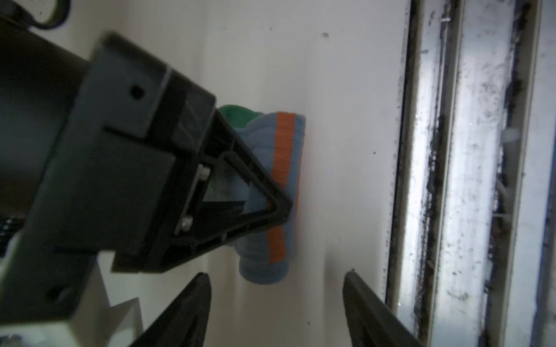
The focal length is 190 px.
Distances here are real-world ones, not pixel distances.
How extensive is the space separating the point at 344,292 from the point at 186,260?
0.244ft

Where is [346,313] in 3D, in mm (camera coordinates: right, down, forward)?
(32, 61, 90)

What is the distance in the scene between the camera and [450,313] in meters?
0.109

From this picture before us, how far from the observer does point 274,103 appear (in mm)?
149

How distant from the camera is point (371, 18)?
12.4cm

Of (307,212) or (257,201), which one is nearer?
(257,201)

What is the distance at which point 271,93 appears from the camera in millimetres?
150

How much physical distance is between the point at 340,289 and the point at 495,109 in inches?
5.17

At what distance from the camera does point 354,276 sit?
87 millimetres

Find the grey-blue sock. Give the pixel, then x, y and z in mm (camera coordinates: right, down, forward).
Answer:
(283, 180), at (3, 4, 121)

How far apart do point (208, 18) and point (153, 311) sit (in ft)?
0.910

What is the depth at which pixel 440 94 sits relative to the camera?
11.0cm

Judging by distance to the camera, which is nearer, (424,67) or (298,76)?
(424,67)

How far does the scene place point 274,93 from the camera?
14.9 cm

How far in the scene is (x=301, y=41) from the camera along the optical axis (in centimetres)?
14.1

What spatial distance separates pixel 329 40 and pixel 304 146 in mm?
70

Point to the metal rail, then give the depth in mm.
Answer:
(466, 180), 106 mm

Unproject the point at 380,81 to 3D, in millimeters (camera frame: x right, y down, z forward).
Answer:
(65, -54, 123)
